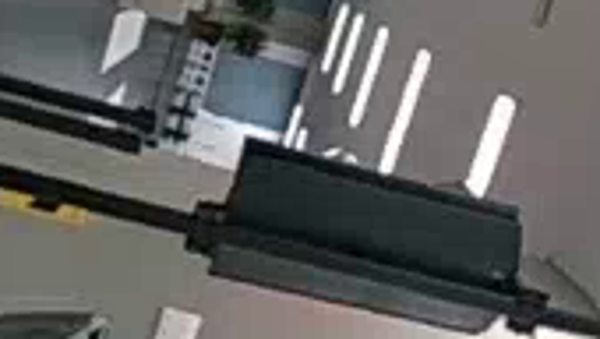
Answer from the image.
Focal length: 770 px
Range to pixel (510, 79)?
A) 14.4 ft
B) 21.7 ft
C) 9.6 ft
A
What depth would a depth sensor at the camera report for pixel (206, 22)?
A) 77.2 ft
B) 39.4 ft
B
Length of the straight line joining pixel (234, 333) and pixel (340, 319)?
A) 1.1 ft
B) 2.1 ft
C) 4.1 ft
A
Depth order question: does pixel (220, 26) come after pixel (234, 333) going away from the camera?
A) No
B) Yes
B
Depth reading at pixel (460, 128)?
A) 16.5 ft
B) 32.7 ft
A
